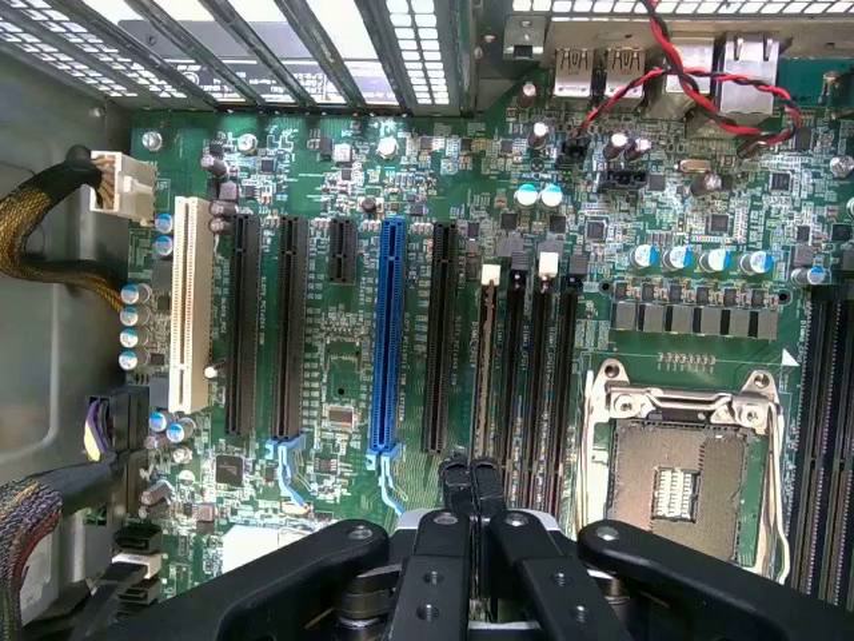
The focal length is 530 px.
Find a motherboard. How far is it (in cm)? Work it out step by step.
Position in the image: (371, 299)
Endpoints: (126, 348), (824, 329)
Size in pixels = √((824 - 126)² + (348 - 329)²) = 698 px
True size ≈ 27.5 cm
Depth = focal length · true size / size in pixels = 530 · 27.5 / 698 = 20.9 cm
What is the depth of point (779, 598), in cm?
8.0
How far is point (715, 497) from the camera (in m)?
0.203
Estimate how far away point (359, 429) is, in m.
0.218
